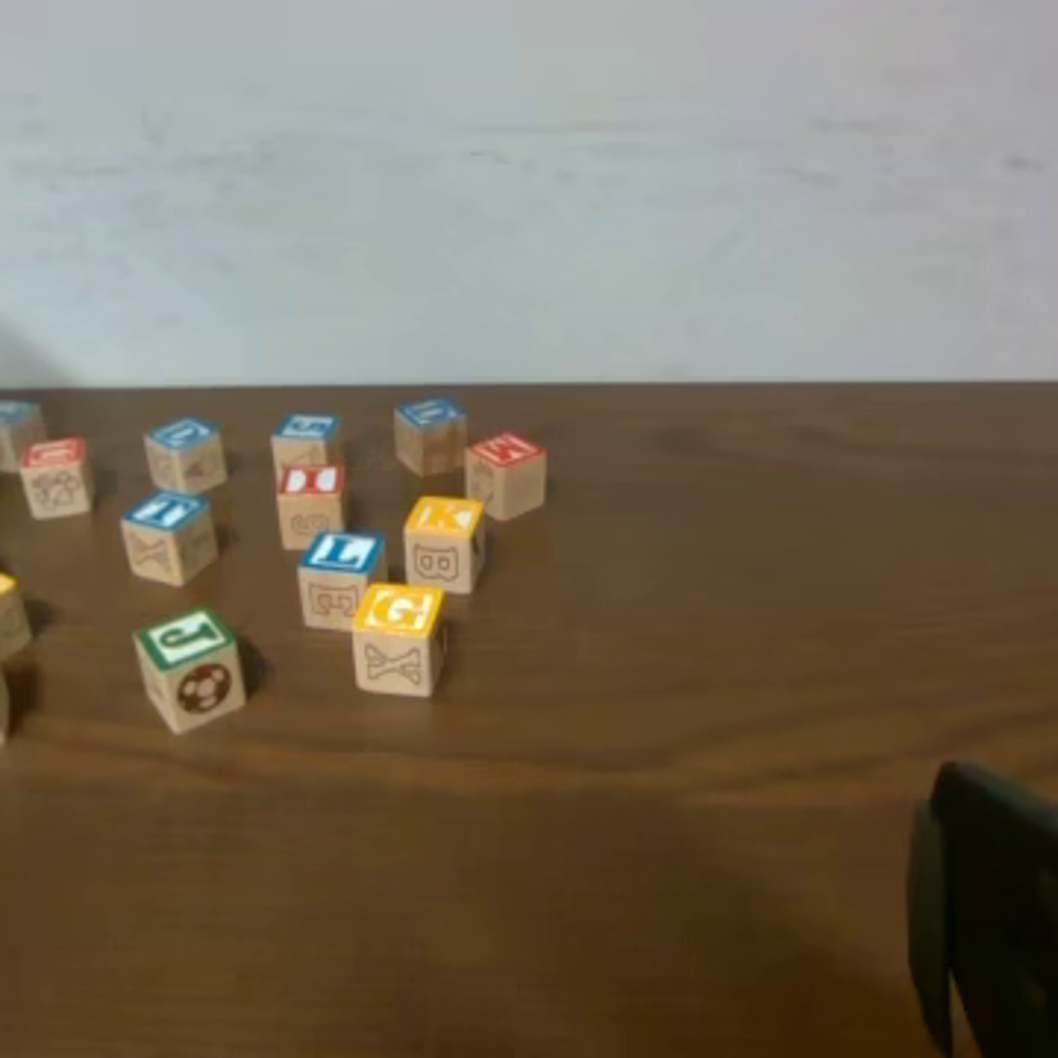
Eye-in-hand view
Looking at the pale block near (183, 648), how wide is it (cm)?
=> around 3.6cm
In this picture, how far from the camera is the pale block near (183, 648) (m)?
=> around 0.345m
